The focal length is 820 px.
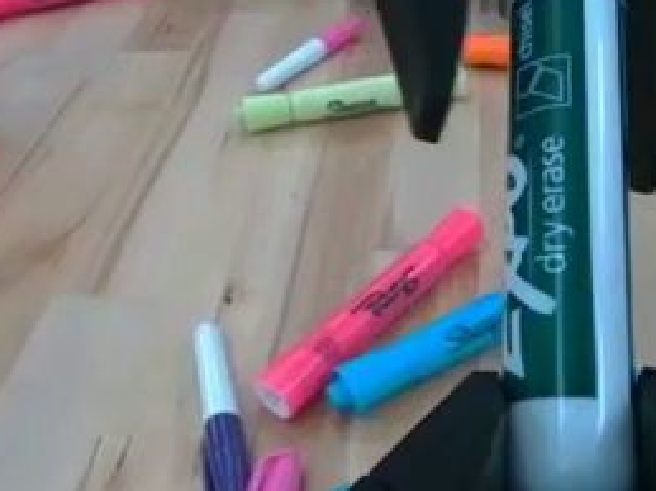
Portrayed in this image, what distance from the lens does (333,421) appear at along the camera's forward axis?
292 mm

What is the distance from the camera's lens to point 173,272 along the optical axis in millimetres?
368

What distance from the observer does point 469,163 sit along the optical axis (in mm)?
403

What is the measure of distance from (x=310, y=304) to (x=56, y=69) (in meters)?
0.268

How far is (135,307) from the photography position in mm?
353

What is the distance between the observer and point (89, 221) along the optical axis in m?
0.403

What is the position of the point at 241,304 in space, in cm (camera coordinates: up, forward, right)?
(-2.4, 34.6, -3.3)

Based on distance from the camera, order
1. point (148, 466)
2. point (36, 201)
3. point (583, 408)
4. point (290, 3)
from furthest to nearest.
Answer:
point (290, 3)
point (36, 201)
point (148, 466)
point (583, 408)

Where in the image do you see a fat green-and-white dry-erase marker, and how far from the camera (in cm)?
(566, 216), 10.2 cm

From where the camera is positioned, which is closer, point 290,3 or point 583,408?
point 583,408

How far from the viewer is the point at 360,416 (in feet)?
0.958

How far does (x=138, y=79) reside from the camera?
50.6cm

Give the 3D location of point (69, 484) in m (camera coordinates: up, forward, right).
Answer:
(-0.079, 0.289, -0.083)

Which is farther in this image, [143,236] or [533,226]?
[143,236]

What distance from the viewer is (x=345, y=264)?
357 millimetres

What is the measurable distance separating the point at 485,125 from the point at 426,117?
12.69 inches

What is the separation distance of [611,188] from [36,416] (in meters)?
0.262
